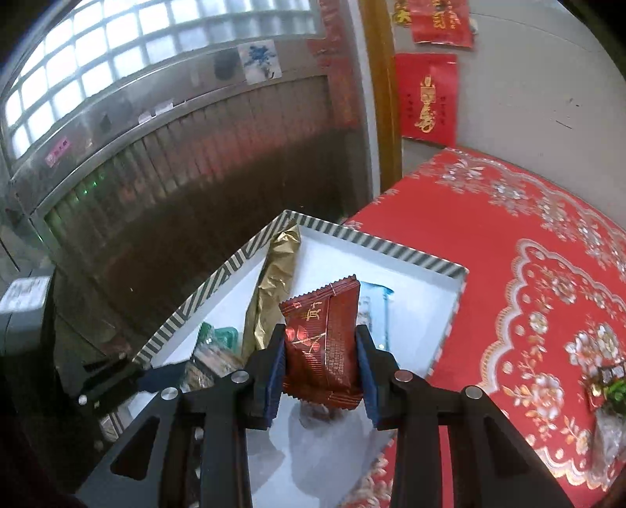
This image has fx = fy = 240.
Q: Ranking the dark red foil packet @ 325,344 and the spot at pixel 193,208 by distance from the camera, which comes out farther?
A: The spot at pixel 193,208
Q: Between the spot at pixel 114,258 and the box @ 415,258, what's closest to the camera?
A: The box @ 415,258
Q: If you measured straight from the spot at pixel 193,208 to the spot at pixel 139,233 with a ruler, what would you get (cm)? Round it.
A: 11 cm
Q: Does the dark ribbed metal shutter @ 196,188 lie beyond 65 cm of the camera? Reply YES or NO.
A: NO
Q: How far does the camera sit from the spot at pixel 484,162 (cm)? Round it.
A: 41 cm
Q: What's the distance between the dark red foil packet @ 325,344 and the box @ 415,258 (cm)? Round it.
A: 15 cm
